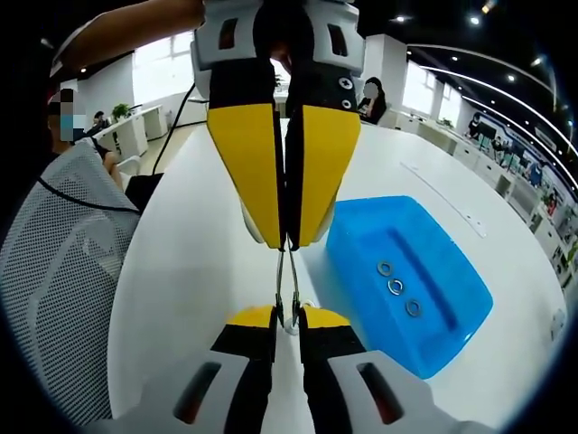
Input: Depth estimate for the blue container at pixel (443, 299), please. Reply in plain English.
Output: Somewhere near 14.4 centimeters.
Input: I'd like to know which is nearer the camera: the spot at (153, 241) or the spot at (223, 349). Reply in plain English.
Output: The spot at (223, 349) is nearer.
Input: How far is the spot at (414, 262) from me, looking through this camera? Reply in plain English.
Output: 18.6 centimeters from the camera.
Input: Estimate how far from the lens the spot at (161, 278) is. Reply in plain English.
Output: It's about 15.5 centimeters away.
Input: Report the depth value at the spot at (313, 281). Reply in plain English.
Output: The depth is 17.2 centimeters.
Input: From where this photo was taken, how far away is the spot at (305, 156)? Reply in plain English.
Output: The depth is 5.8 centimeters.
